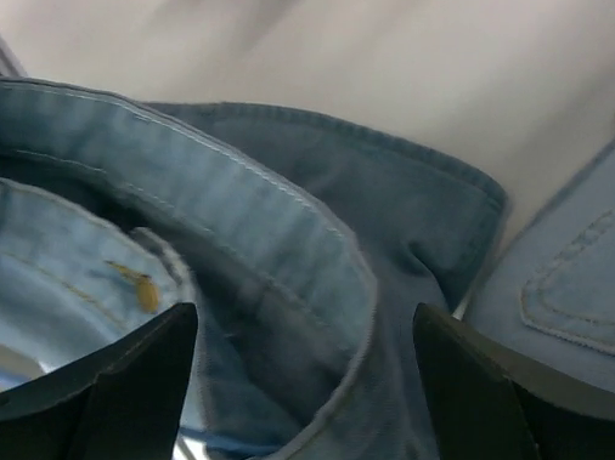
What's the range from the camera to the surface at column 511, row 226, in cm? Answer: 37.1 cm
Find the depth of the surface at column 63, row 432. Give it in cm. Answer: 6.8 cm
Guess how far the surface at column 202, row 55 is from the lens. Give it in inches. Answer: 17.7 in
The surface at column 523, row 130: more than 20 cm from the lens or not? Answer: Yes
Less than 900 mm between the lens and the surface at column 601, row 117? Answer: Yes
